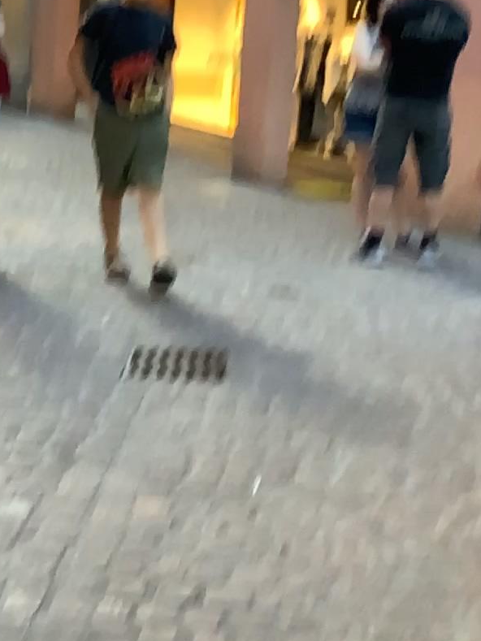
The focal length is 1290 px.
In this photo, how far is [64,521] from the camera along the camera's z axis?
3.23 metres

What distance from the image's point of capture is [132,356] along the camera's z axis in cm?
493

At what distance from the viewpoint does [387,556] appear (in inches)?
123

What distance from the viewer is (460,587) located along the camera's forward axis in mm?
2955
